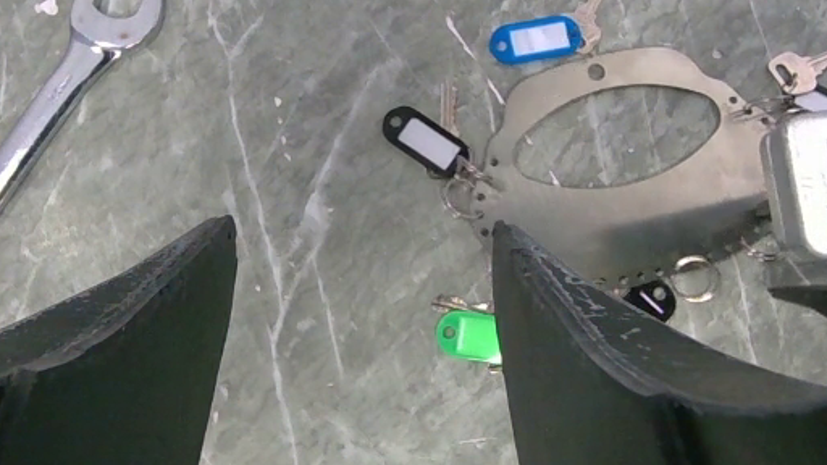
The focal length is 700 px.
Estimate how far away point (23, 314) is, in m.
0.336
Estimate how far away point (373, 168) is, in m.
0.357
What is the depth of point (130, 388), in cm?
8.9
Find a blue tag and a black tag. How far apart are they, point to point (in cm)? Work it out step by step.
Blue tag: pixel (535, 39), depth: about 36.9 cm
Black tag: pixel (423, 142), depth: about 35.5 cm
Difference across the image: about 8.1 cm
Depth difference = 36.9 - 35.5 = 1.4 cm
Straight-line distance = sqrt(difference across the image^2 + depth difference^2) = sqrt(8.1^2 + 1.4^2) = 8.2 cm
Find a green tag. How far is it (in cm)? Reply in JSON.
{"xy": [464, 336], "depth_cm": 33.6}
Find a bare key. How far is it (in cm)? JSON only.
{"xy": [811, 68], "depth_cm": 37.4}
